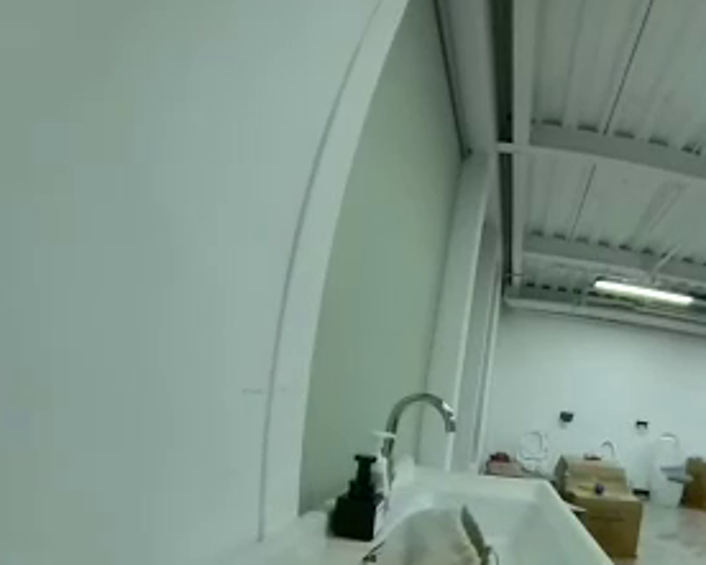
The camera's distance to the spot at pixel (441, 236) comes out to 2.22 m.
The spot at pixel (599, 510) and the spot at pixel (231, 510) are 2.83 m apart.
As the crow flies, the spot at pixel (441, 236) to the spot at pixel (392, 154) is 0.95 m.
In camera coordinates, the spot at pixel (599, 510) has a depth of 2.06 m.
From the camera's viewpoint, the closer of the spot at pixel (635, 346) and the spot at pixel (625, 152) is the spot at pixel (625, 152).
